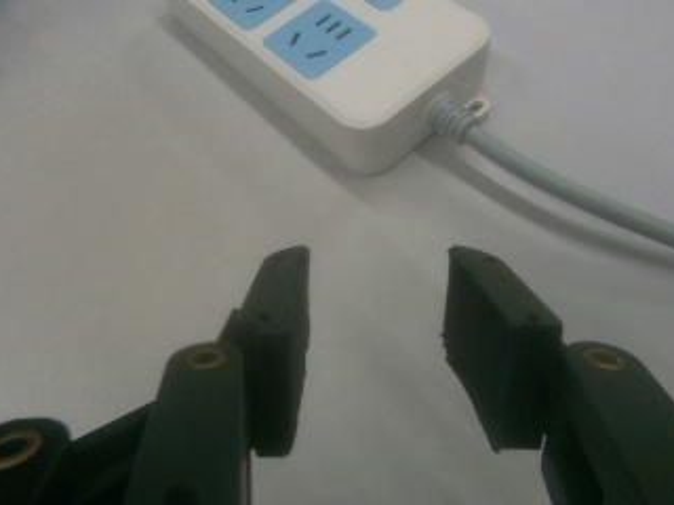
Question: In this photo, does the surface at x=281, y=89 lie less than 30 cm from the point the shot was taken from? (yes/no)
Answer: Yes.

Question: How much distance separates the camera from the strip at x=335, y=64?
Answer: 17.1 cm.

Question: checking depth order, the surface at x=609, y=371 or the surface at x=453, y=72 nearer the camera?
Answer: The surface at x=609, y=371.

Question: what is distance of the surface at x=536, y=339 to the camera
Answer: 7.1 cm.

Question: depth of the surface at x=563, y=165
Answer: 17.2 cm.

